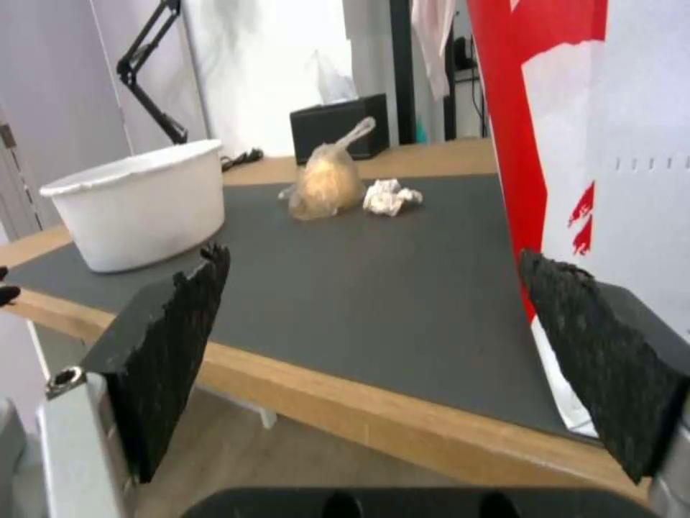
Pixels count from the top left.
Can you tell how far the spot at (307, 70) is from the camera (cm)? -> About 92.1 cm
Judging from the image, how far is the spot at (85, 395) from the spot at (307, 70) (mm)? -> About 942 mm
